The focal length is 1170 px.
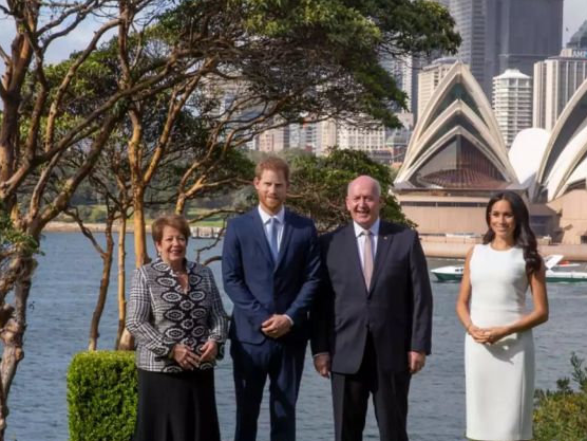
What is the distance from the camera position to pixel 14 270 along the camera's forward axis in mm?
8389

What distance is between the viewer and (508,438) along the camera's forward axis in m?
4.80

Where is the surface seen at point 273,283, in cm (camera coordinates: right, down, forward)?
(-8, 26, 485)

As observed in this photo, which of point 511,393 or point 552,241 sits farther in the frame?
point 552,241

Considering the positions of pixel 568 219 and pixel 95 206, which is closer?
pixel 95 206

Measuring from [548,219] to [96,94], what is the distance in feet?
190

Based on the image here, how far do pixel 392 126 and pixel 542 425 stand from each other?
409cm

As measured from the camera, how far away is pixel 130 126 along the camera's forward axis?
14.9 meters

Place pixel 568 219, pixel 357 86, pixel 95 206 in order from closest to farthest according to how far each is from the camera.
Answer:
pixel 357 86
pixel 95 206
pixel 568 219

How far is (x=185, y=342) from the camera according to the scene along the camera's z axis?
15.5ft

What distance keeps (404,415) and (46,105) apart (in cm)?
950

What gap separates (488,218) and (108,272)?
407 inches

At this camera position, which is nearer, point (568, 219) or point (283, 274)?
point (283, 274)

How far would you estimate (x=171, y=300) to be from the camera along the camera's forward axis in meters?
4.75

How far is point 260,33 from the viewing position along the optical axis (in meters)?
9.10

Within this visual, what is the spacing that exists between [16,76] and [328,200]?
4072 millimetres

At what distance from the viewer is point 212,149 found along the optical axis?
44.6 ft

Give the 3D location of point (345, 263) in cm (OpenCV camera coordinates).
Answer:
(22, 18, 489)

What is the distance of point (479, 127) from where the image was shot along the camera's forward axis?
2416 inches

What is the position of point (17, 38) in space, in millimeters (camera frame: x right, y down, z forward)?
(-2311, -1522, 9925)

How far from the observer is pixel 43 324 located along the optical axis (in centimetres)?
3467

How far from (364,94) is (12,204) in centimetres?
391

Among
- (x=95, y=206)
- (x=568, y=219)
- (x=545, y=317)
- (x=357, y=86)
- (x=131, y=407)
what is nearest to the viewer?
(x=545, y=317)
